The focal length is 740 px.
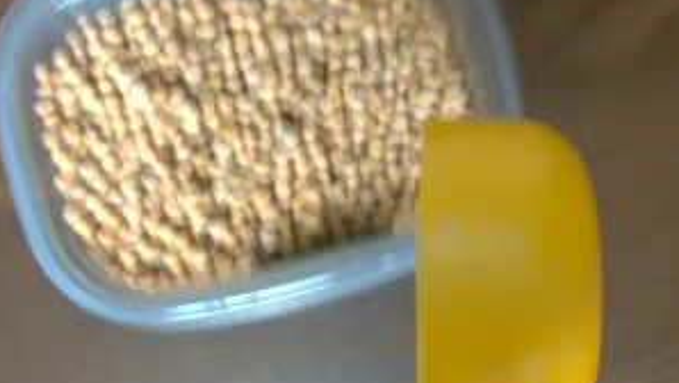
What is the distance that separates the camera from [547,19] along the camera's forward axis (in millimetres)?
296

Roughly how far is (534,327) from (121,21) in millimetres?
193

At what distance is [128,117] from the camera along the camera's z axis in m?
0.249

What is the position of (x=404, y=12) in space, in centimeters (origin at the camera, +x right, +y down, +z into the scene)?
(2.3, -6.2, 26.1)

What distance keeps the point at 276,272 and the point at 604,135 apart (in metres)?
0.148

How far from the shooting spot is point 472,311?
105mm

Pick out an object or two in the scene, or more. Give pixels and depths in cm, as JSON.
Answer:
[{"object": "yellow spoon", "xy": [509, 279], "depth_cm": 10.4}]

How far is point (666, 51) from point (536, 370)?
0.748 ft

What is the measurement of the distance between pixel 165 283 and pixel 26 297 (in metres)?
0.101

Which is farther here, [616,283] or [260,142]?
[616,283]

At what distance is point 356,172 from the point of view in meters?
0.254

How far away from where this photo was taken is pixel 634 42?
29.2 cm

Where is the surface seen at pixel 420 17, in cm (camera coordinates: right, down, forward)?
(2.9, -6.0, 26.1)

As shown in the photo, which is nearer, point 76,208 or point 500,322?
point 500,322

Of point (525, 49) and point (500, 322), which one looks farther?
point (525, 49)

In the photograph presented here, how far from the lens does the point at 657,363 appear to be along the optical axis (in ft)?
0.937

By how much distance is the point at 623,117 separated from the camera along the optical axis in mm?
291

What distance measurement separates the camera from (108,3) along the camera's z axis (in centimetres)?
25.0
